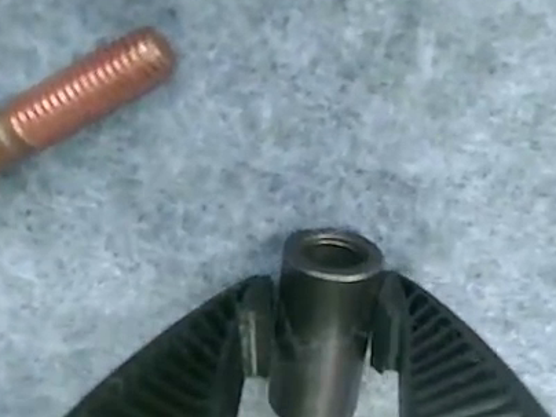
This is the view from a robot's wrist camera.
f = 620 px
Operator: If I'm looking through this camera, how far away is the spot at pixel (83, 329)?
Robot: 131 millimetres.
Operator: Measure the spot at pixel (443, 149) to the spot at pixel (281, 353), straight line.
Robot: 47 millimetres.
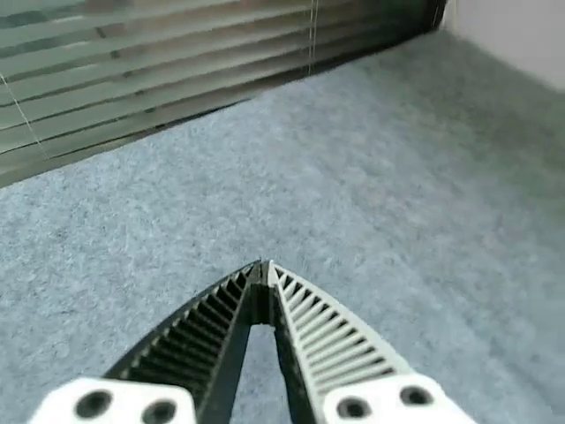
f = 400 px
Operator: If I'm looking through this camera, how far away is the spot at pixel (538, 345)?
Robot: 305 millimetres.
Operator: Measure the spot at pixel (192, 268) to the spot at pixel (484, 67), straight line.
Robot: 518 millimetres.
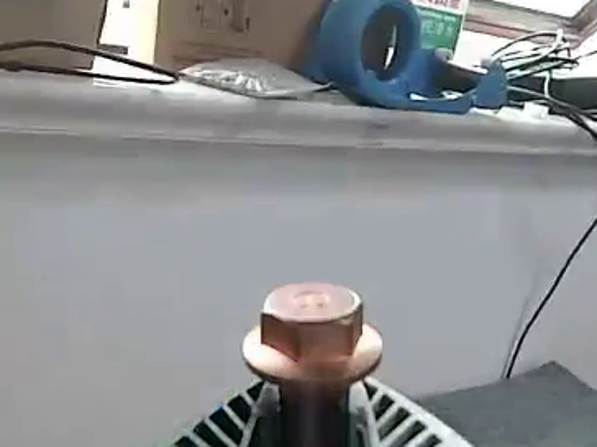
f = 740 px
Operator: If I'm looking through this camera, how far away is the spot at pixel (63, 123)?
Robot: 357 millimetres.
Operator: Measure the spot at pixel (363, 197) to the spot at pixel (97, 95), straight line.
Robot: 238 millimetres.
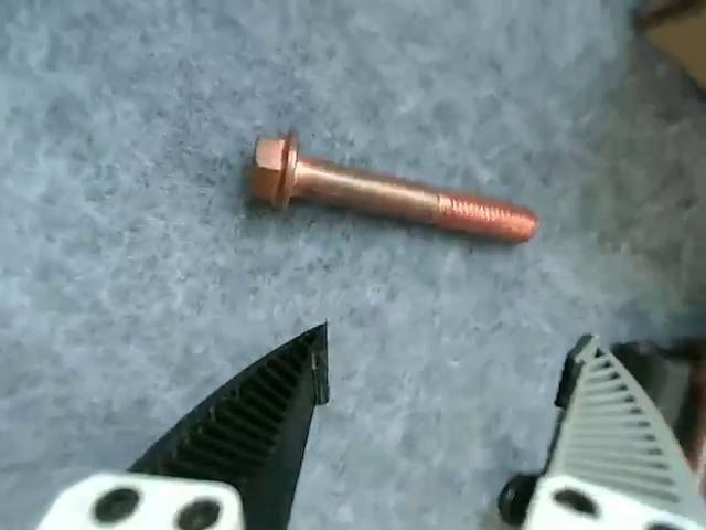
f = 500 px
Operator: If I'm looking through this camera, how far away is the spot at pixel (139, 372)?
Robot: 122 millimetres.
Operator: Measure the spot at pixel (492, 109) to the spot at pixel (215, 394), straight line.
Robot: 91 millimetres.
